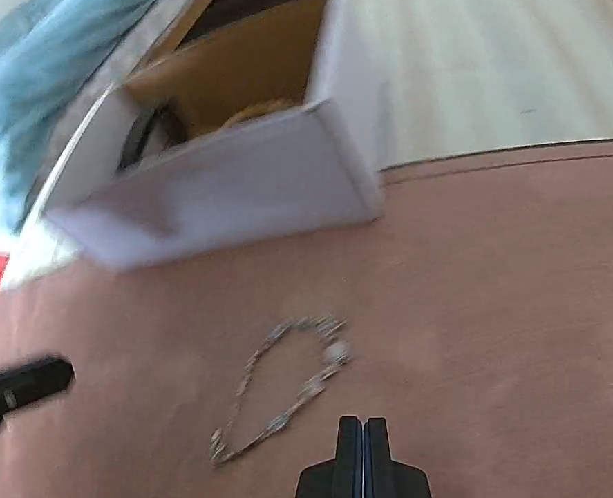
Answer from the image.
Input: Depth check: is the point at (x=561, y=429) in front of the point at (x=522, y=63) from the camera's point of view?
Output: yes
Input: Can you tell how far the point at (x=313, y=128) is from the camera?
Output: Maybe 6 in.
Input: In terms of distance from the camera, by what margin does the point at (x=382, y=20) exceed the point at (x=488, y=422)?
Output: by 7 in
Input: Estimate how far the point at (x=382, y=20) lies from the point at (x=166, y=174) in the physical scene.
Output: Roughly 9 in in a straight line.
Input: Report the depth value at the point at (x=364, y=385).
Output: I'd estimate 6 in.
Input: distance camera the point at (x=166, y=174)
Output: Its depth is about 7 in.
